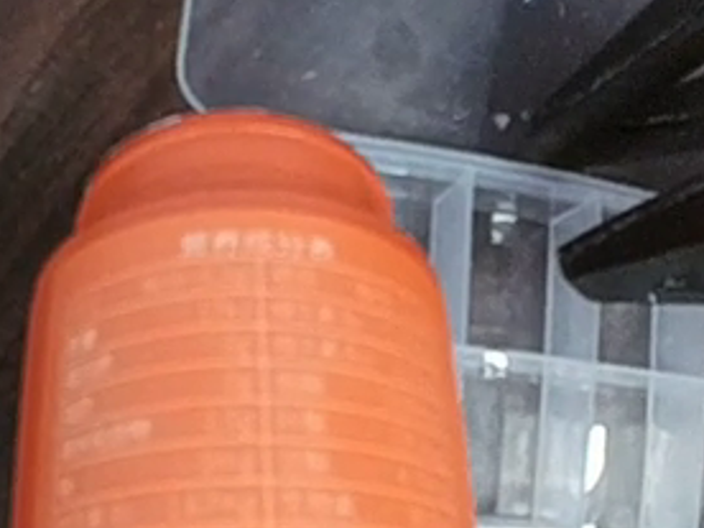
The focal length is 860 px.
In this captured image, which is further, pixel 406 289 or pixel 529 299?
pixel 529 299

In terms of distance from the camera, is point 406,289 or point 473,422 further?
point 473,422

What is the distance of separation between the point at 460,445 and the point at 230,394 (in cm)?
2.8

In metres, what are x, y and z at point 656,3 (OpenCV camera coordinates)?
(0.050, -0.043, 0.131)

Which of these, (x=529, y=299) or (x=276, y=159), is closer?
(x=276, y=159)

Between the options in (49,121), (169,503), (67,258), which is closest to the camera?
(169,503)

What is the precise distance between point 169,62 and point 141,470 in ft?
0.355

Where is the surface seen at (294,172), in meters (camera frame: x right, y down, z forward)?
(-0.006, -0.010, 0.098)

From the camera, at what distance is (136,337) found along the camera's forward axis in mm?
77

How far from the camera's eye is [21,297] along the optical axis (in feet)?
0.477

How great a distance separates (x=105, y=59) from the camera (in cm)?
15.8

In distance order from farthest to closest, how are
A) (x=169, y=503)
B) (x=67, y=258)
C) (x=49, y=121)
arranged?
(x=49, y=121)
(x=67, y=258)
(x=169, y=503)

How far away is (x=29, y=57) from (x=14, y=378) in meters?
0.062

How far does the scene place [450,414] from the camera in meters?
0.088

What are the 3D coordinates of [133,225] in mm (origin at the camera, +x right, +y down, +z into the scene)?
(-22, -4, 84)

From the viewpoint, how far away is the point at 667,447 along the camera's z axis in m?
0.165

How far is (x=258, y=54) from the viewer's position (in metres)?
0.165

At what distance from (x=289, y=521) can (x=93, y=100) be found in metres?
0.111

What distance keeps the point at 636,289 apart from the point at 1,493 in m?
0.115

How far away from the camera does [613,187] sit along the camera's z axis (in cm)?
15.9

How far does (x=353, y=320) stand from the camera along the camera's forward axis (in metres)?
0.082

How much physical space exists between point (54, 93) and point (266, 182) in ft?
0.258

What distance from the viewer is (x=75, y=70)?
156 mm
